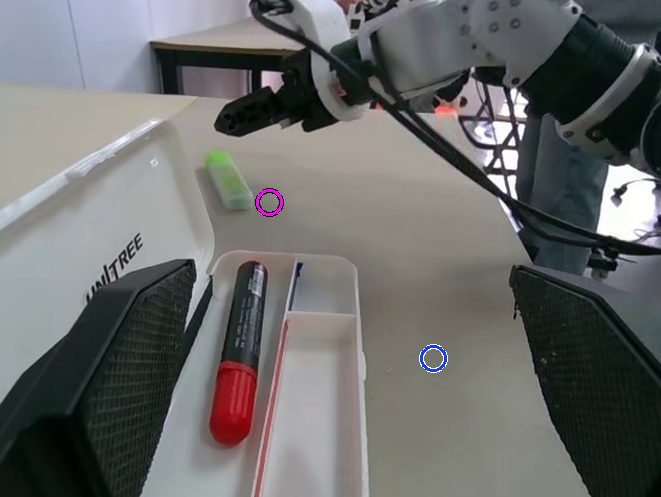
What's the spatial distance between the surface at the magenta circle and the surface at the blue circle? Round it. about 22 cm
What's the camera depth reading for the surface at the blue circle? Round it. about 24 cm
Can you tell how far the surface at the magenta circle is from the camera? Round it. about 41 cm
